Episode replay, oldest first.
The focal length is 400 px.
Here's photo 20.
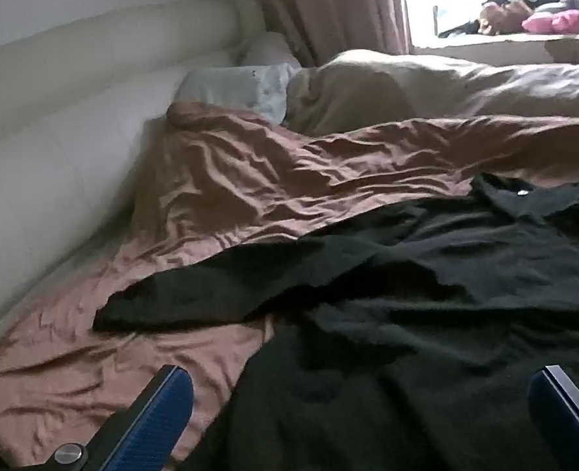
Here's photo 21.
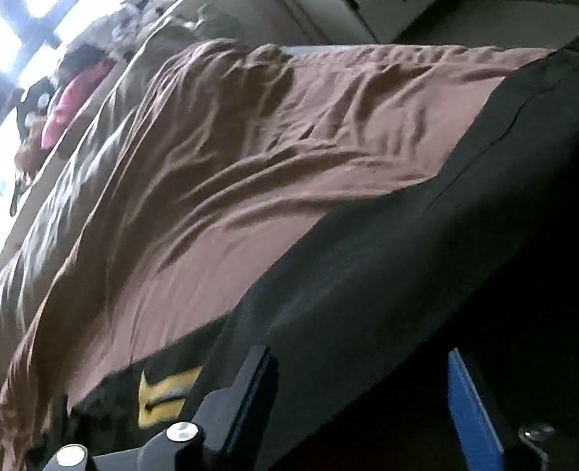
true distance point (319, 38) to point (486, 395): 53.7 inches.
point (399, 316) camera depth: 4.7 inches.
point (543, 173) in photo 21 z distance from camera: 4.3 inches.
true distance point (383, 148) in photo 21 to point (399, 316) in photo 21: 7.6 inches.
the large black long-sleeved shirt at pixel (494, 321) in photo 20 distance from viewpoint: 14.9 inches.
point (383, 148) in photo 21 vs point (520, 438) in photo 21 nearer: Point (520, 438) in photo 21.
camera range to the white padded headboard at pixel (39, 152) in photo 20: 33.6 inches.
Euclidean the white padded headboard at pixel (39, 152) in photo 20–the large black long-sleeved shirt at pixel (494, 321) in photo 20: 39.9 inches.
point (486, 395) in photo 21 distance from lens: 2.9 inches.
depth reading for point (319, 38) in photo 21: 49.0 inches.
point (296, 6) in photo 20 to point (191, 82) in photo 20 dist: 23.9 inches.
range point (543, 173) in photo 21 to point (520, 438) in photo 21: 3.4 inches.
